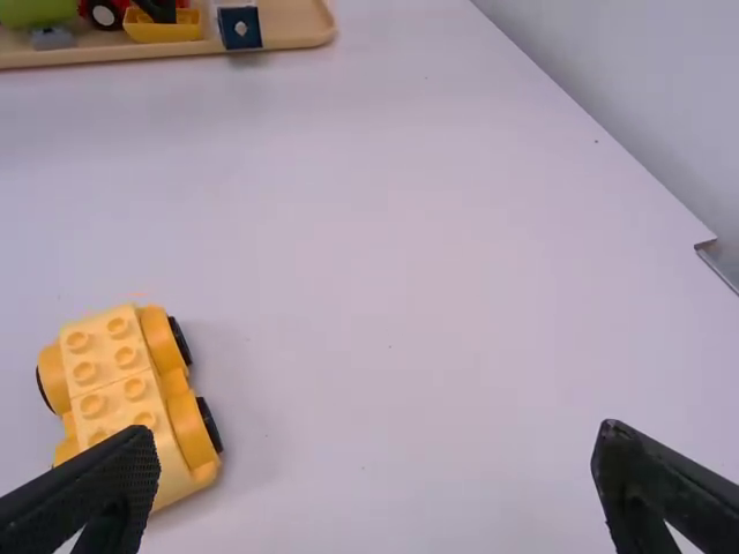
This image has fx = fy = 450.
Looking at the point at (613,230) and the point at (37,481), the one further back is the point at (613,230).
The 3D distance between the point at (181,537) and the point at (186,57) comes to 40cm.
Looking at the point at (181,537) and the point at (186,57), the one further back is the point at (186,57).
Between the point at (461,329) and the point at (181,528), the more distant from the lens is the point at (461,329).
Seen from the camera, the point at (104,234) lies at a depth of 28cm.
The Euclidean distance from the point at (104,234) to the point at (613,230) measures 34cm.
